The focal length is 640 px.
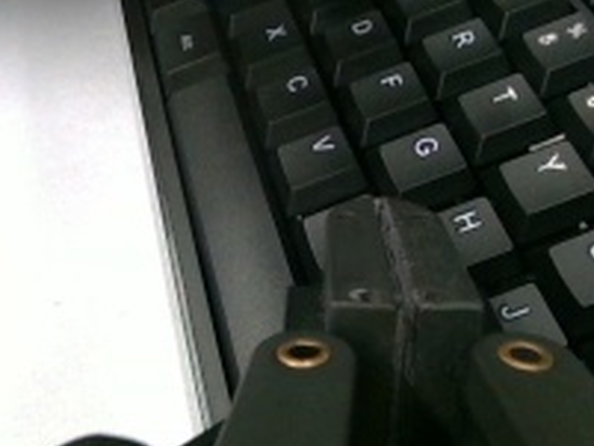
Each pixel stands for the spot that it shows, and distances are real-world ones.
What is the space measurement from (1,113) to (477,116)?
13.5 centimetres

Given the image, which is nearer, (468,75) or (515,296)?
(515,296)

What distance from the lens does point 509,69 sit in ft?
0.449

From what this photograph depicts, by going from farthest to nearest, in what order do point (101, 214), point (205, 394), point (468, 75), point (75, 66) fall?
point (75, 66) > point (101, 214) > point (468, 75) > point (205, 394)

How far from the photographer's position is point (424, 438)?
7.6 cm

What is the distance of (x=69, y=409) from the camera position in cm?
13.5

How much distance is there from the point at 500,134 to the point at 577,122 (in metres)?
0.015

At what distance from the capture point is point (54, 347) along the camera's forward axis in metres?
0.143

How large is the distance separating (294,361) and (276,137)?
7.8 cm

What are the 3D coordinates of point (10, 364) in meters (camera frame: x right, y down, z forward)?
(-0.063, 0.031, 0.143)

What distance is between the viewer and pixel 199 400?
125 mm

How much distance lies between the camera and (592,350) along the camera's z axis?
0.103 metres

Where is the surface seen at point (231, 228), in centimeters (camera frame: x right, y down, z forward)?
(-1.3, 0.1, 13.0)

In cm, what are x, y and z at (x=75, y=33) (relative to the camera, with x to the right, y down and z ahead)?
(-6.8, -5.8, 19.7)

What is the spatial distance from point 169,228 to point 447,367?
7.9 centimetres

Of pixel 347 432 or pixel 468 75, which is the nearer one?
pixel 347 432

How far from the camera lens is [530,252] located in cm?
11.5

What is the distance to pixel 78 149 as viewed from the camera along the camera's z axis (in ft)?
0.566

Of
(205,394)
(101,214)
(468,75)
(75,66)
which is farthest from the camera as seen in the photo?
(75,66)

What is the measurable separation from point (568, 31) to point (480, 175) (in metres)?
0.038

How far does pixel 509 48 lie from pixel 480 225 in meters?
0.047

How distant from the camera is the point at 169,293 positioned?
0.144m

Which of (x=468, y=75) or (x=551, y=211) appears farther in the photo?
(x=468, y=75)
